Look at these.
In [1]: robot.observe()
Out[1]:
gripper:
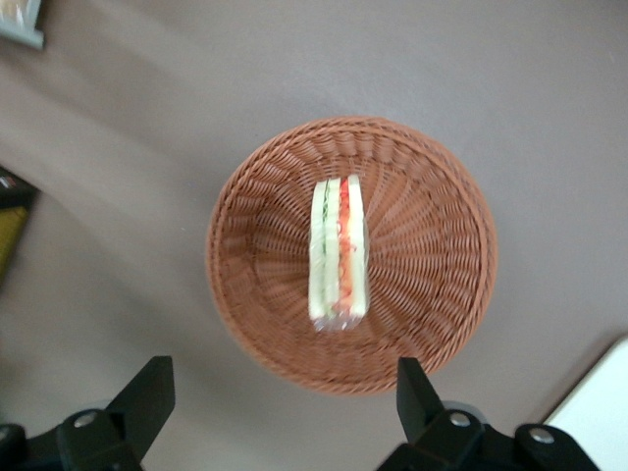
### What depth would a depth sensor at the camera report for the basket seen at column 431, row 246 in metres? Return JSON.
{"result_m": 0.415}

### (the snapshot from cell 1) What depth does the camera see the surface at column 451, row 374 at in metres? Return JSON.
{"result_m": 0.462}

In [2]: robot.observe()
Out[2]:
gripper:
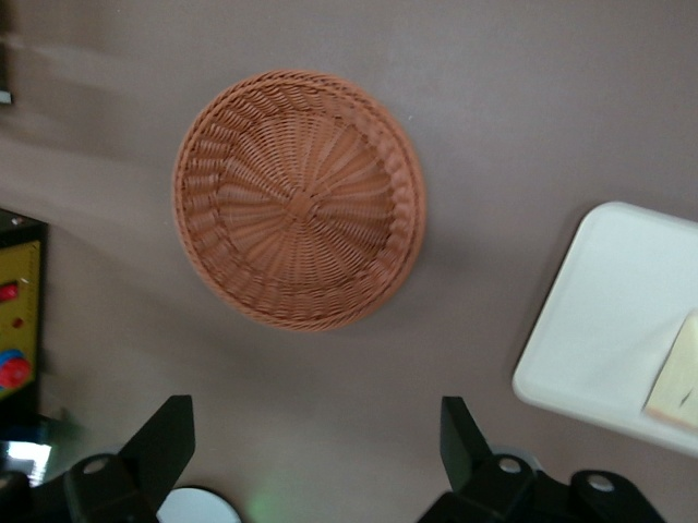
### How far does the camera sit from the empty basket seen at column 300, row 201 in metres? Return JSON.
{"result_m": 0.513}

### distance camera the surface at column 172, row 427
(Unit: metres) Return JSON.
{"result_m": 0.131}

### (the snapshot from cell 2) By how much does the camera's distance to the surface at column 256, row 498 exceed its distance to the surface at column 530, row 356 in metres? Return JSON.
{"result_m": 0.130}

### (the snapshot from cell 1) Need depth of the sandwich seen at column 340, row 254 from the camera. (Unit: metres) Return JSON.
{"result_m": 0.341}

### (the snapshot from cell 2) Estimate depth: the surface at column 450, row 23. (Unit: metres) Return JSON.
{"result_m": 0.451}

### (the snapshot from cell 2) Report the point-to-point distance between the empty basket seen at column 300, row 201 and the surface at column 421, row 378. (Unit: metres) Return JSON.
{"result_m": 0.284}

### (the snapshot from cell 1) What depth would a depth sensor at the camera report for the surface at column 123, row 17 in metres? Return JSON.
{"result_m": 0.404}

